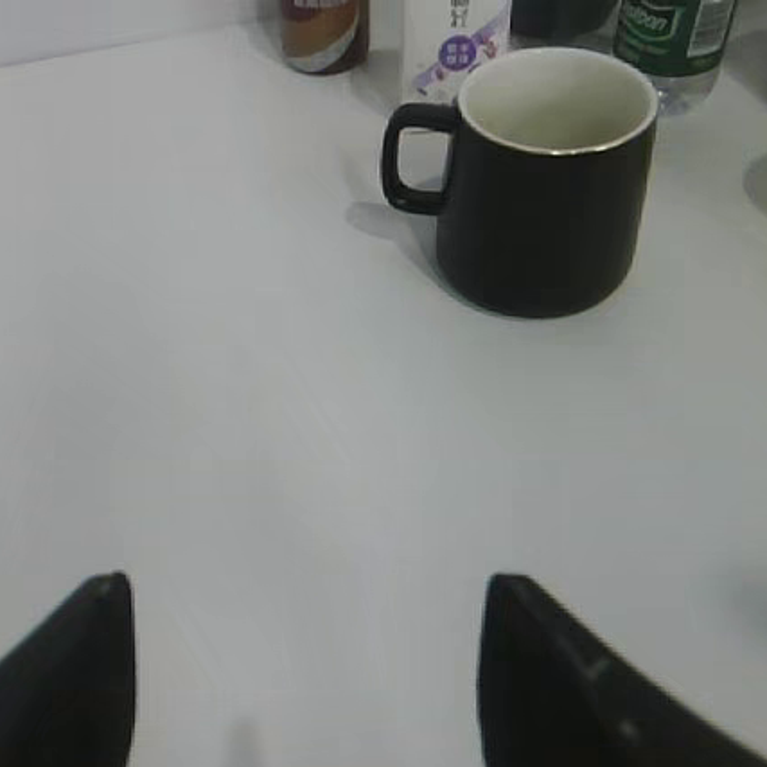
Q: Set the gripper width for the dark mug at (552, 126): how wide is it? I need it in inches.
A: About 4.6 inches
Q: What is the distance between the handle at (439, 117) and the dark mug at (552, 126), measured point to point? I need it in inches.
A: About 2.2 inches
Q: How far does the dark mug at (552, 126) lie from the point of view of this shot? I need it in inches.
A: About 15.7 inches
